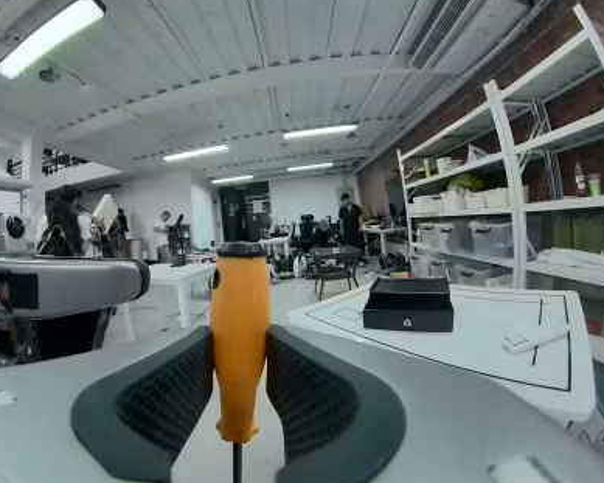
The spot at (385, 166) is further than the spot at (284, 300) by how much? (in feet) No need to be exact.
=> 7 feet
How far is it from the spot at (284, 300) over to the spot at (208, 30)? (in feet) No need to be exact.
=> 11 feet
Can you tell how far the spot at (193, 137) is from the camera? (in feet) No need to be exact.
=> 12 feet
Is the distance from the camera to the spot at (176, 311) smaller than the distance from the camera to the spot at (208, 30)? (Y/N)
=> N
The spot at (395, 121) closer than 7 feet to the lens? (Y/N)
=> N
